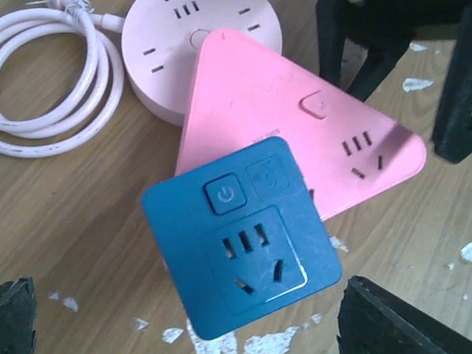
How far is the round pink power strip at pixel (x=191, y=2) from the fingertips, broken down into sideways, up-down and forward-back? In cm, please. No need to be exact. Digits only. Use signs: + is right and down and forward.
(+0, -5, +20)
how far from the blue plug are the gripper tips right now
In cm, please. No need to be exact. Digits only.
5
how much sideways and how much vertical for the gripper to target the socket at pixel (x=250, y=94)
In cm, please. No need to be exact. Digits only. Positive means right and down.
(+4, -1)
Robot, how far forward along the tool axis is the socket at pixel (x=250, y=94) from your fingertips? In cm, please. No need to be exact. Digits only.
13
